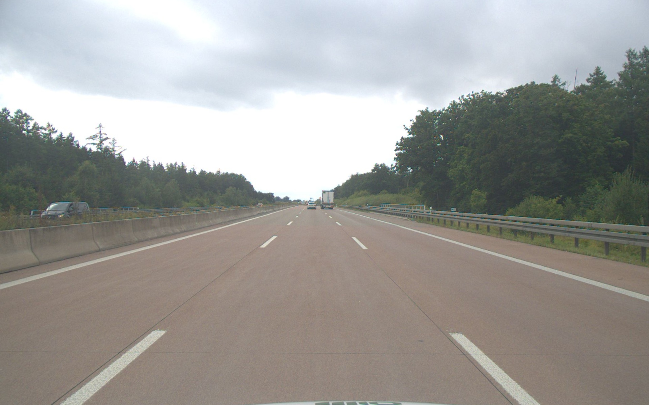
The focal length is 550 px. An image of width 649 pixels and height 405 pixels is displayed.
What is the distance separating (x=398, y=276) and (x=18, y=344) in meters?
7.32

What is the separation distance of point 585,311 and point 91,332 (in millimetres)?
6654

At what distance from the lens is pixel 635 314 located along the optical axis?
7826mm

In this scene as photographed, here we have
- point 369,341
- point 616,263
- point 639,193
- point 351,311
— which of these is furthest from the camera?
point 639,193

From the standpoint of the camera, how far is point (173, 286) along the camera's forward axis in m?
9.93

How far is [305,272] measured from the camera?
12052mm

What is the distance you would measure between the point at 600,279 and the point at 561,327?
17.2ft

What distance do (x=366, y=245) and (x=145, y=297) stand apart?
37.4ft

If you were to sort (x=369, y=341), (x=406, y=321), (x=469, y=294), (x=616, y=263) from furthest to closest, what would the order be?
(x=616, y=263)
(x=469, y=294)
(x=406, y=321)
(x=369, y=341)

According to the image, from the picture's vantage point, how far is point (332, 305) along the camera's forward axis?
8333 millimetres

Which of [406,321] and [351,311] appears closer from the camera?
[406,321]

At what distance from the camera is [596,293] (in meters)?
9.55

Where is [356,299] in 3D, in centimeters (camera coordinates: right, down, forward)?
(43, 152, 869)

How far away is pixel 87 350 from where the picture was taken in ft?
18.4

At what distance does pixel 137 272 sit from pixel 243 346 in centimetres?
673

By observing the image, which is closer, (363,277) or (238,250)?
(363,277)

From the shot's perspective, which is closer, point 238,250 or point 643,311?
point 643,311

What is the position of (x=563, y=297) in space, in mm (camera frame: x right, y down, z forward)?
(3903, 1562, 9116)

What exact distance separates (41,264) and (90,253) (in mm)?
2815

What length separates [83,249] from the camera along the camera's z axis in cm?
1518

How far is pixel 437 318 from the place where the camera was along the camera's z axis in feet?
24.1

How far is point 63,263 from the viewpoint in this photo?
1327cm

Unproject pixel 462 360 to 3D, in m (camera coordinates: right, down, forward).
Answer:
(1.30, 1.51, 5.34)
